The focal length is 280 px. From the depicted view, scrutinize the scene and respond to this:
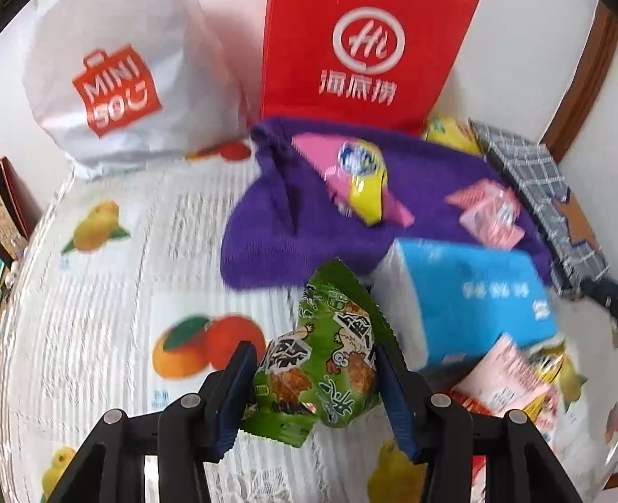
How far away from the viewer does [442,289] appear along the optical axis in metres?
0.16

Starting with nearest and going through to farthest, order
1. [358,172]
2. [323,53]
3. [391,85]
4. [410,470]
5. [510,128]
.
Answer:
[410,470]
[358,172]
[323,53]
[391,85]
[510,128]

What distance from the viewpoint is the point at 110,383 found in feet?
0.46

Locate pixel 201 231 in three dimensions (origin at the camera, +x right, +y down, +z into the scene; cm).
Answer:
(-9.5, -1.9, 23.1)

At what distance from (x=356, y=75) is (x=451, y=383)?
12.86 inches

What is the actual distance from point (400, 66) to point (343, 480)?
1.314ft

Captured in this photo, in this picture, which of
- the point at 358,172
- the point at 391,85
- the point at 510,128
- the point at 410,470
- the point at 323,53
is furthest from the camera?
the point at 510,128

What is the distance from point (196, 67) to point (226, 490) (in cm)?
34.5

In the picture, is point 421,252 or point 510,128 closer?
point 421,252

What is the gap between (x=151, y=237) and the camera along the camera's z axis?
219mm

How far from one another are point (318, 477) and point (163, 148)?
34.0 cm

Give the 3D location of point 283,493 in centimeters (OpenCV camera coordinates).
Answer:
(-1.7, 14.4, 11.8)

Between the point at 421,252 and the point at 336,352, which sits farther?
the point at 421,252

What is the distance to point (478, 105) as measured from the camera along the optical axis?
0.42m

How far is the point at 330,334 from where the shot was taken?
0.10 m

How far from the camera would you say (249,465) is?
0.417 ft

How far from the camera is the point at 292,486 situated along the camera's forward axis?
122 mm

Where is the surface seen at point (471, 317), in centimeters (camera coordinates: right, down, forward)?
(10.2, 4.0, 14.8)

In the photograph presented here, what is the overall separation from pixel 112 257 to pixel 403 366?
0.24 meters

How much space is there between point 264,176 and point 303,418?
7.29 inches

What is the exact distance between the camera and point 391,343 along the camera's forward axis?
0.346ft

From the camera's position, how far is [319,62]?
261mm

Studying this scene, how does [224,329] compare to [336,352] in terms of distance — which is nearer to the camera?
[336,352]
